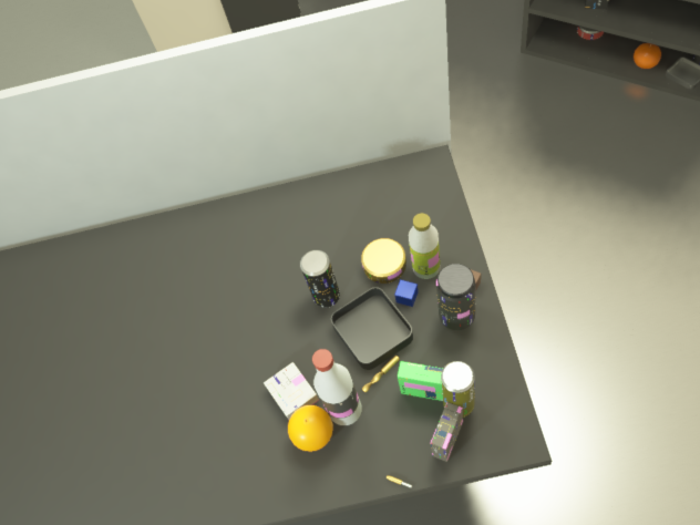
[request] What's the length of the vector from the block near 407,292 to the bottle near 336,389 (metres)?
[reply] Approximately 0.28 m.
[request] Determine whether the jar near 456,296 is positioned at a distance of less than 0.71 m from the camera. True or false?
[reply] false
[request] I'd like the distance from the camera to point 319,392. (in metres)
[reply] It's 1.17 m away.
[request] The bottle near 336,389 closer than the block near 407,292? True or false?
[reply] true
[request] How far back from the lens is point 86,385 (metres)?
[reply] It's 1.39 m away.
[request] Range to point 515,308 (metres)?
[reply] About 2.00 m from the camera.
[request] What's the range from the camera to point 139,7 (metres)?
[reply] Somewhere near 2.35 m.
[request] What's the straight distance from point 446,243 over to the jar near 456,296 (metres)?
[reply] Estimated: 0.23 m.
